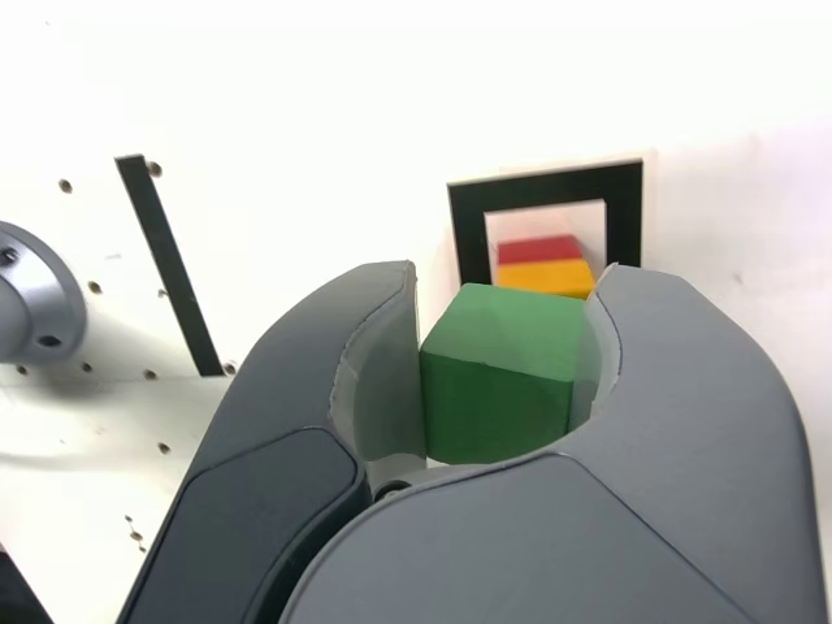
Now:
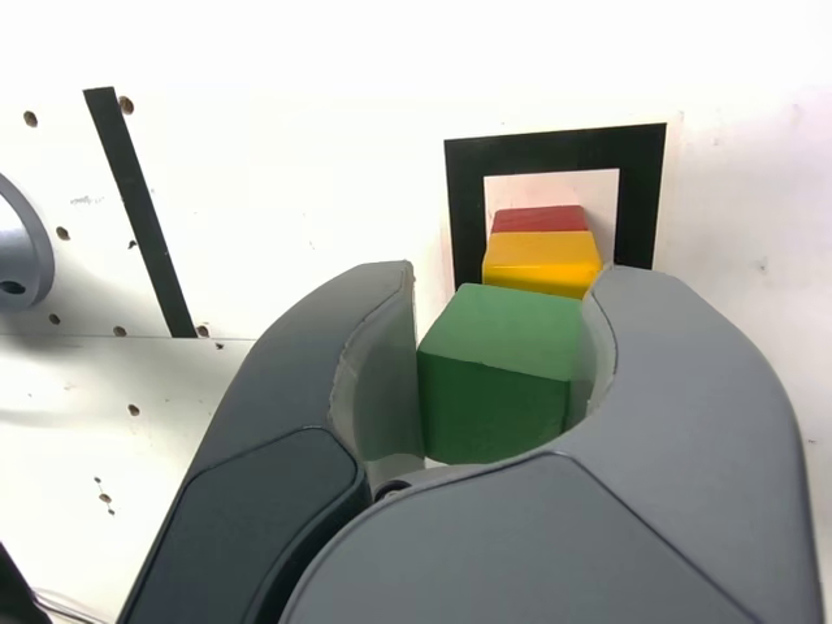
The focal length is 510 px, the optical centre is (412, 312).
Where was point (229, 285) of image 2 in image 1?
[254, 325]
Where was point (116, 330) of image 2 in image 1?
[146, 374]
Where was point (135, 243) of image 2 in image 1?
[164, 292]
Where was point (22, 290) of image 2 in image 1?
[58, 343]
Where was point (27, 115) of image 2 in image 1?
[62, 182]
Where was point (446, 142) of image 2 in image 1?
[449, 186]
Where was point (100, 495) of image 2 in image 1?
[131, 534]
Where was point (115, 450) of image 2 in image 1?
[145, 489]
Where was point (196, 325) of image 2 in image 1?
[224, 364]
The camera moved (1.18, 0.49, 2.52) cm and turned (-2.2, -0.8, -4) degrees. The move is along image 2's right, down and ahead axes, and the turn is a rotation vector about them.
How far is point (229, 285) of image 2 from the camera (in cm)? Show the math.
Same point in image 1: (254, 325)
Lens distortion: small
Corrected for the turn = (254, 325) rotated by (2.2, 0.8, 4) degrees = (262, 295)
Shift in x = 262 - 229 = 33 px
Pixels from centre = 262 - 412 = -150 px
Depth = (focal length * move right - pixels from centre * move ahead) / shift = (510 * 1.18 - (-150) * 2.52) / 33 = (601.8 - (-378)) / 33 = 979.8 / 33 = 29.7 cm
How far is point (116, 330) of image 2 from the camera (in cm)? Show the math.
Same point in image 1: (146, 374)
Lens distortion: small
Corrected for the turn = (146, 374) rotated by (2.2, 0.8, 4) degrees = (153, 336)
Shift in x = 153 - 116 = 37 px
Pixels from centre = 153 - 412 = -259 px
Depth = (focal length * move right - pixels from centre * move ahead) / shift = (510 * 1.18 - (-259) * 2.52) / 37 = (601.8 - (-652.68)) / 37 = 1254.48 / 37 = 33.9 cm
